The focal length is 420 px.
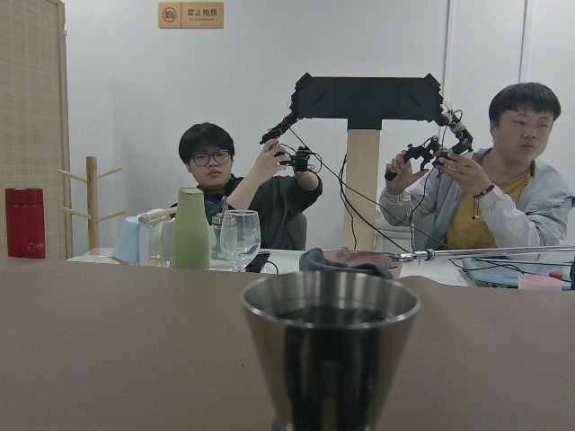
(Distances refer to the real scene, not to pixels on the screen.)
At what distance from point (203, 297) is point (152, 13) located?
247.4cm

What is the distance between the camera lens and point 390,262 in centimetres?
85.5

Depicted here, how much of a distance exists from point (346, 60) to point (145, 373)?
2.432 meters

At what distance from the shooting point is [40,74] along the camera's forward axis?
1.696 metres

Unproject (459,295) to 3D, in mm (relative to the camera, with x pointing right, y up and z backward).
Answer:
(253, -115, -615)

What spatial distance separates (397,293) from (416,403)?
117 millimetres

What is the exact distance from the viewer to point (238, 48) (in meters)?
2.525

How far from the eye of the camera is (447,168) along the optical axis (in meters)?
1.237

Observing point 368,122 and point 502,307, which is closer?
point 502,307

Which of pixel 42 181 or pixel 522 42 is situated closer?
pixel 42 181

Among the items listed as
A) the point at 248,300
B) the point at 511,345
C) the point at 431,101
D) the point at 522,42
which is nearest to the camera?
the point at 248,300

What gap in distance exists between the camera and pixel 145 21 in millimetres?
2533

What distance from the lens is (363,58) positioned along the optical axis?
248.5 centimetres

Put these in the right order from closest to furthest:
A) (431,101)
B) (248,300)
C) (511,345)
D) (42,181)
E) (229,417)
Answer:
1. (248,300)
2. (229,417)
3. (511,345)
4. (431,101)
5. (42,181)

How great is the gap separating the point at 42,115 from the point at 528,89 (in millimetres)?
1800

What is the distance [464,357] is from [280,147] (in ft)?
3.248

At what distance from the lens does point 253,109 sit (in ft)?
8.426

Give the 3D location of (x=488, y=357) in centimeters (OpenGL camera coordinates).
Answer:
(20.0, -14.0, -41.6)

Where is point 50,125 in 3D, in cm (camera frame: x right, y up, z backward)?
(-100.1, 39.2, -176.0)

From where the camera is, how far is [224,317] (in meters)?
0.502

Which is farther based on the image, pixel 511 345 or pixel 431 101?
pixel 431 101

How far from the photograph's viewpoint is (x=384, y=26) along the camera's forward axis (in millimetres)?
2451

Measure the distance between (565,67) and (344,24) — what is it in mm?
1292
